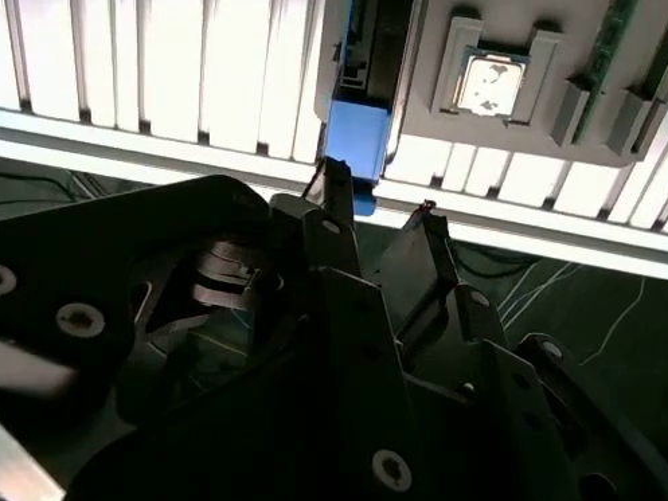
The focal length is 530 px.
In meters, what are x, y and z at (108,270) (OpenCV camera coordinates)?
(-0.033, 0.003, 0.078)

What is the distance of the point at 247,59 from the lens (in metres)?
0.326

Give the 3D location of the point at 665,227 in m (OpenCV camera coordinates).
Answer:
(0.232, -0.016, 0.367)

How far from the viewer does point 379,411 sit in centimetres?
7.2

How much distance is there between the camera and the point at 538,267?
1.363 metres

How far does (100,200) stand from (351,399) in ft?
0.177

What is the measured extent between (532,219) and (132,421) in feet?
1.139

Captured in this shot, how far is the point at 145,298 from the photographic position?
0.302 feet

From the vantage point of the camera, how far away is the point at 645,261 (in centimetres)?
38.0

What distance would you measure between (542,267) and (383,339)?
1.383 meters

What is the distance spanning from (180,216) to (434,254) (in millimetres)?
68

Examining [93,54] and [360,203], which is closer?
[360,203]

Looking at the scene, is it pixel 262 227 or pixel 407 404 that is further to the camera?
pixel 262 227

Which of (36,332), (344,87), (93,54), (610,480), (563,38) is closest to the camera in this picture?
(36,332)

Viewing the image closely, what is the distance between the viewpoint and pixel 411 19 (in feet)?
0.547

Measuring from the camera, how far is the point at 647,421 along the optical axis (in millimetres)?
1614

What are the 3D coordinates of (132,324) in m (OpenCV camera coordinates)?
(-0.027, 0.010, 0.072)

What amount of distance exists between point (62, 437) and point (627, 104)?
0.339 meters

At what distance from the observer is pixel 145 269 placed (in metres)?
0.088

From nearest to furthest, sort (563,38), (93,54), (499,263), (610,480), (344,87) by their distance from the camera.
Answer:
(610,480)
(344,87)
(563,38)
(93,54)
(499,263)

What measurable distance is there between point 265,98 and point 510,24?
0.497 ft

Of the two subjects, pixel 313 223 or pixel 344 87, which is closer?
pixel 313 223

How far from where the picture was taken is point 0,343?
6.2 cm
